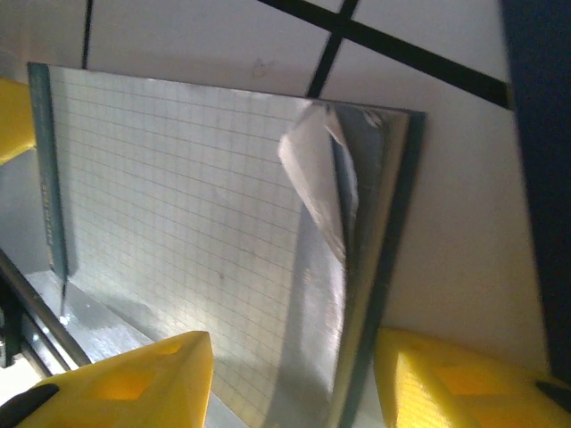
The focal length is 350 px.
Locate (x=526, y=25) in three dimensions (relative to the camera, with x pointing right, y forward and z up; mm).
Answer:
(41, 60, 33)

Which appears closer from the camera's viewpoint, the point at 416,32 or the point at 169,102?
the point at 416,32

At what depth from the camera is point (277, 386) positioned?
10.0 centimetres

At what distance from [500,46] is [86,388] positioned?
99mm

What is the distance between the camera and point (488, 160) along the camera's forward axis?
0.228ft

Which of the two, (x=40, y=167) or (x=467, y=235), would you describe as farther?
(x=40, y=167)

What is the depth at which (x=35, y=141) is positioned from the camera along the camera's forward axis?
0.158m

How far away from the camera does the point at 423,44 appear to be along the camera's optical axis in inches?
2.81

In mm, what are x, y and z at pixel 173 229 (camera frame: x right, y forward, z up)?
(-35, 111, -4)

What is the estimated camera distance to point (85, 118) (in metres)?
0.126

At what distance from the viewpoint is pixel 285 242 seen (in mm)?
88

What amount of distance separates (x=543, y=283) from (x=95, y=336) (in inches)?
7.84

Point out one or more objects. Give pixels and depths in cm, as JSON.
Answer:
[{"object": "cover", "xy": [316, 165], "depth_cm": 7.3}]

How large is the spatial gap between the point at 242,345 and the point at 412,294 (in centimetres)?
5.1

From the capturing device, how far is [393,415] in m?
0.078

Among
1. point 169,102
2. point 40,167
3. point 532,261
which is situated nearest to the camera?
point 532,261

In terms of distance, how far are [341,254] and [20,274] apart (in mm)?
240

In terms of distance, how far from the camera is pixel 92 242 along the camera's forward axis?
142mm
